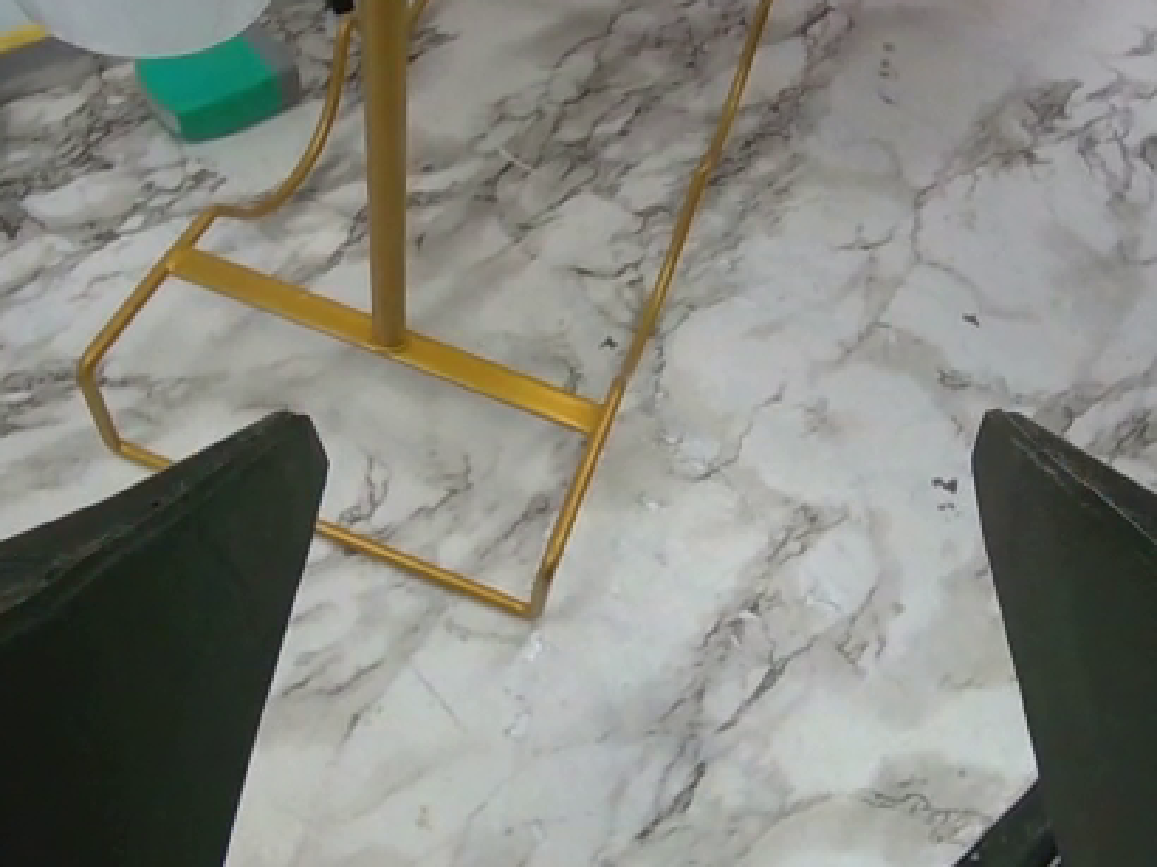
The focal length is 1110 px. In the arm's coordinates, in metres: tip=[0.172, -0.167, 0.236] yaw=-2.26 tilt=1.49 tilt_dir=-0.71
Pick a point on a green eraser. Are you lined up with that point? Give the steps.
Green eraser: at (210, 94)
Going straight down, the gripper lands at: (539, 789)
Offset right in the picture ≈ -0.147 m
Offset up in the picture ≈ 0.240 m
Picture right, in the arm's axes = (cos(yaw), sin(yaw)) = (cos(-2.26), sin(-2.26)) = (-0.636, -0.772)
Picture up, in the arm's axes = (-sin(yaw), cos(yaw)) = (0.772, -0.636)
Move = offset right × picture right + offset up × picture up = -0.147 × (-0.636, -0.772) + 0.240 × (0.772, -0.636) = (0.279, -0.039) m
Target = tip + move = (0.172, -0.167) + (0.279, -0.039) = (0.451, -0.206) m
Distance to move = √(0.279² + (-0.039)²) = 0.282 m
Lined up (within 0.02 m)? 0.282 ≥ 0.02, so no
